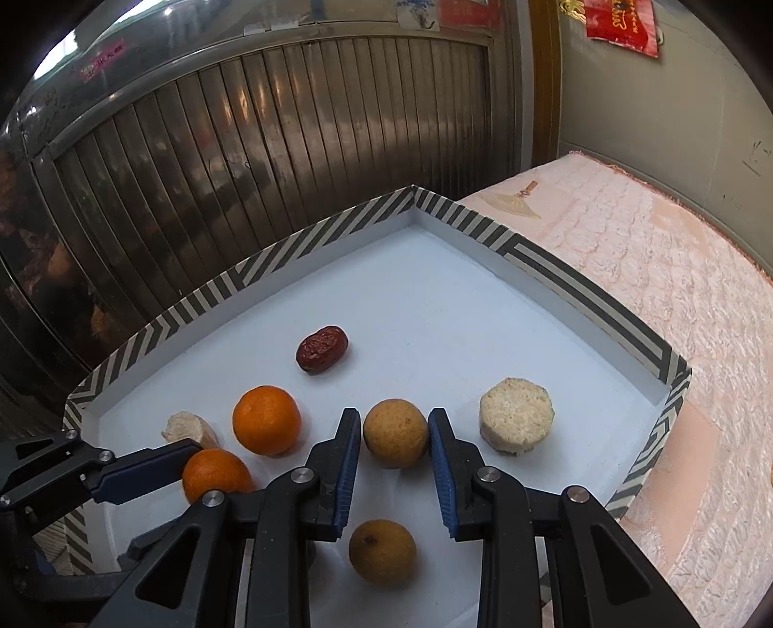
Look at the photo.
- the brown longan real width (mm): 25
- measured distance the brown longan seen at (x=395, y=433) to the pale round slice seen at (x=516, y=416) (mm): 47
